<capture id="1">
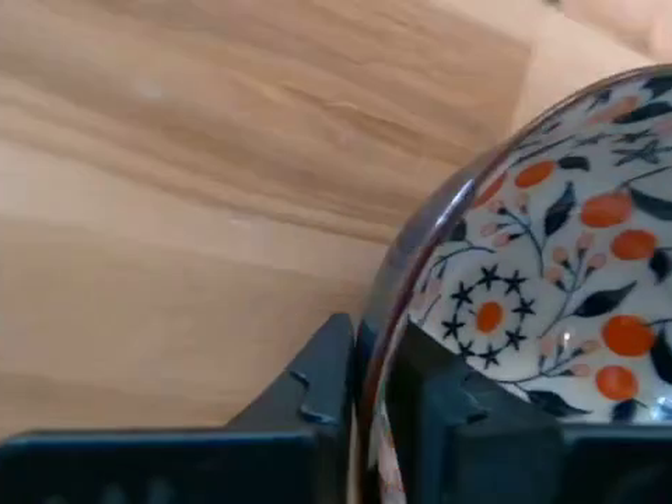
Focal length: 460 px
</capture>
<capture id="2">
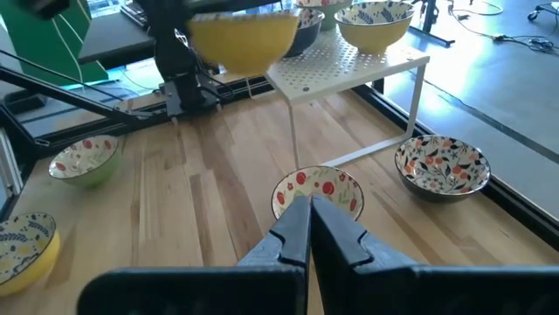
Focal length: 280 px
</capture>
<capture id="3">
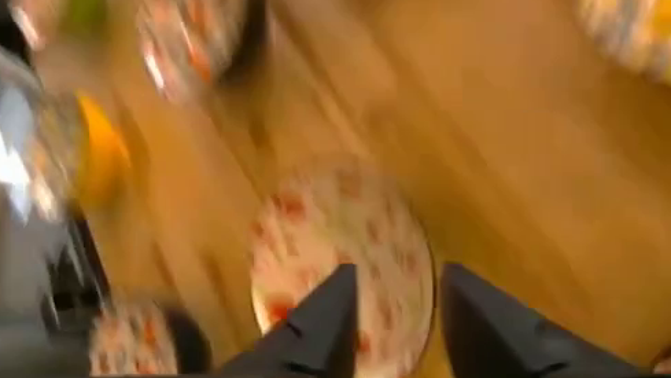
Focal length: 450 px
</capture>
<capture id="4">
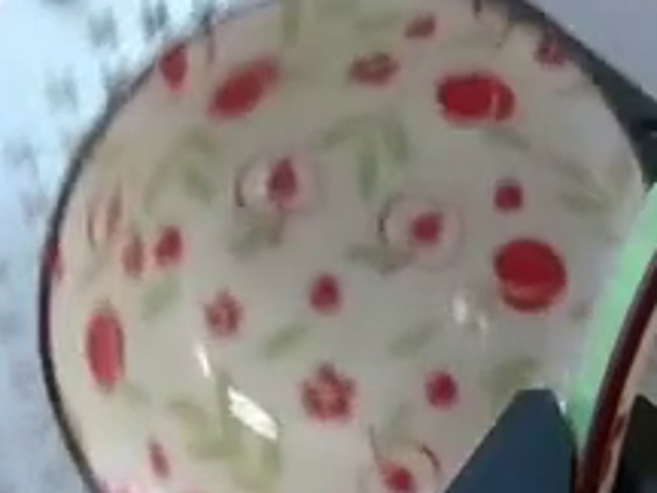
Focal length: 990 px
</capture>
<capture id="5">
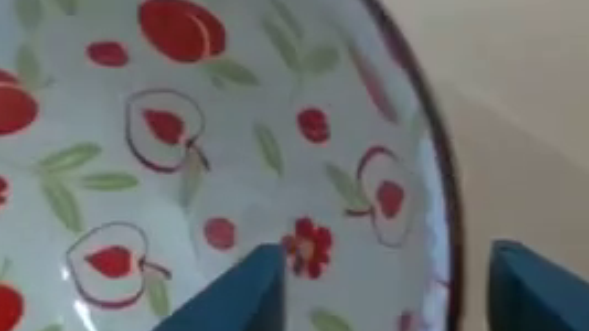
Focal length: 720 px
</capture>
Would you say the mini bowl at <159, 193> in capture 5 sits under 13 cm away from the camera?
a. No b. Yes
a
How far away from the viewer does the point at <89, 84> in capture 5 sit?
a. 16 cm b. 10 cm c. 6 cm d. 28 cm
a
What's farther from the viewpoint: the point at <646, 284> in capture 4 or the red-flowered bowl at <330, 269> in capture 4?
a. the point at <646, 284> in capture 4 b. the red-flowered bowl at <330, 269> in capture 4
b
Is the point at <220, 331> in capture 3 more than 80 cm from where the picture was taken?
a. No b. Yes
a
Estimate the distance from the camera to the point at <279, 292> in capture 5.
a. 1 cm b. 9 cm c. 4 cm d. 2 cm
b
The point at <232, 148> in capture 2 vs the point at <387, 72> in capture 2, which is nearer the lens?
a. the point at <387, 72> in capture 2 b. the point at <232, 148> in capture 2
a
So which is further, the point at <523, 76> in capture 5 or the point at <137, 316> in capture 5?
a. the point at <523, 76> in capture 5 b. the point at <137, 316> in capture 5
b
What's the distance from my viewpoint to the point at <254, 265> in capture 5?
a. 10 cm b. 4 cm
a
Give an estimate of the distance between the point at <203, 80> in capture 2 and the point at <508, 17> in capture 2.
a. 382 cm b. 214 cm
a
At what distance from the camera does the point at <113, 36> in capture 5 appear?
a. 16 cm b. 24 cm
a
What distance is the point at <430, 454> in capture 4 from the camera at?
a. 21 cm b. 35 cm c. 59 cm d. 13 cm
a
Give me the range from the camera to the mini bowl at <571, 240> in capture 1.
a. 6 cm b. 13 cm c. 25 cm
b
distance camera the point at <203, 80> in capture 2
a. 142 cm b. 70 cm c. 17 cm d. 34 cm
b
